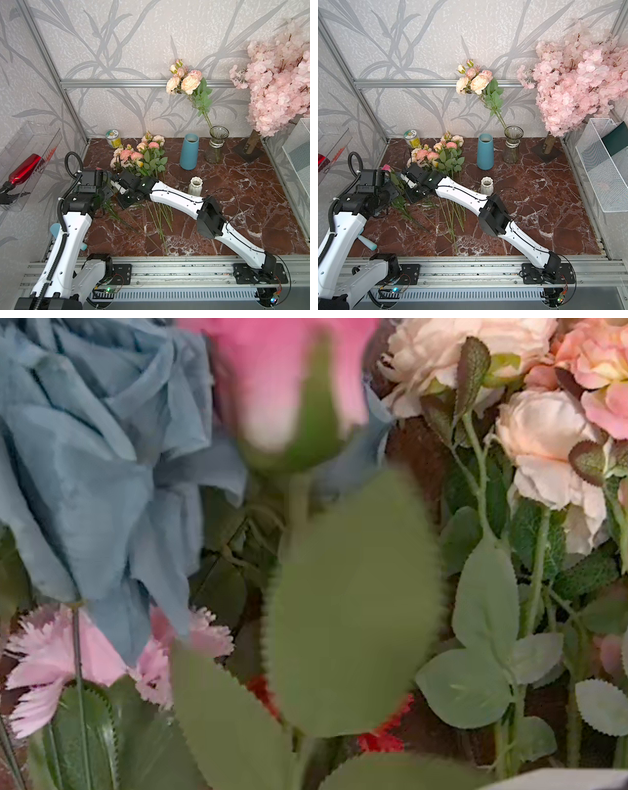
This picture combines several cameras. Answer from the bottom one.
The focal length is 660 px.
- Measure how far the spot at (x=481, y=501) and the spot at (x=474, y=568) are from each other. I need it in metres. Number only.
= 0.040
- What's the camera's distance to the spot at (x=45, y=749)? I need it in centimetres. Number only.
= 21.4
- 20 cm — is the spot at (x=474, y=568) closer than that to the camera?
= nope
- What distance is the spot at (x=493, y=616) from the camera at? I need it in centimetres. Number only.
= 30.8
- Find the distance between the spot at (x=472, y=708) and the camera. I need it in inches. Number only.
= 11.5
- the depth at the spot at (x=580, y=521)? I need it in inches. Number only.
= 12.9
